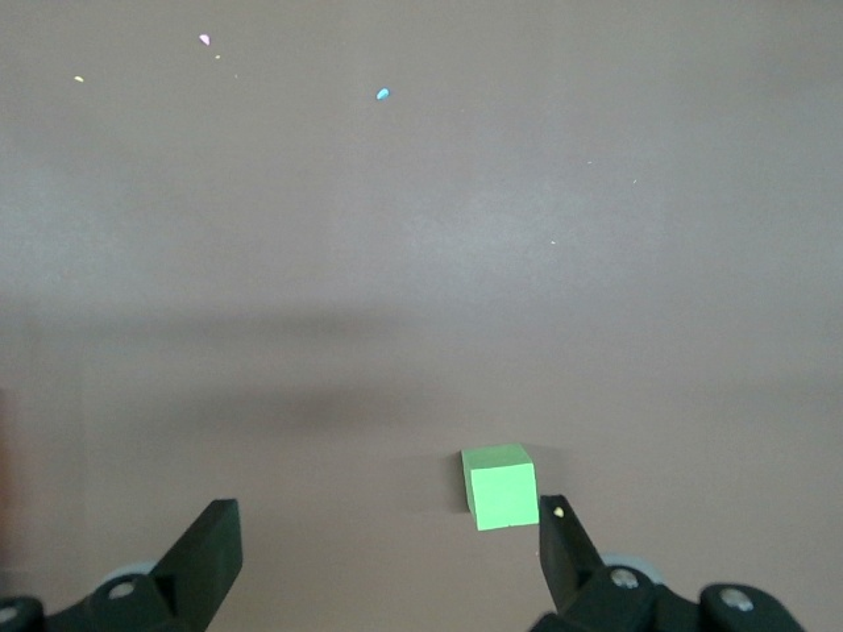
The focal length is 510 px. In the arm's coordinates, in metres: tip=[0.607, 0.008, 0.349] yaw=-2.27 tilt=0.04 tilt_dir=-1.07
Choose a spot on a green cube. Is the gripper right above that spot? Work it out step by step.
Green cube: pixel (501, 489)
Going straight down, the gripper lands at: (406, 348)
Offset right in the image: about 0.086 m
Offset up in the image: about -0.126 m
Image right, in the arm's axes = (cos(yaw), sin(yaw)) = (cos(-2.27), sin(-2.27)) = (-0.644, -0.765)
Image up, in the arm's axes = (-sin(yaw), cos(yaw)) = (0.765, -0.644)
Move = offset right * image right + offset up * image up = 0.086 * (-0.644, -0.765) + (-0.126) * (0.765, -0.644) = (-0.152, 0.015) m
Goal = tip + move = (0.607, 0.008) + (-0.152, 0.015) = (0.455, 0.023) m
Length of the move = sqrt((-0.152)^2 + 0.015^2) = 0.153 m
Lined up (within 0.02 m)? 0.153 >= 0.02, so no
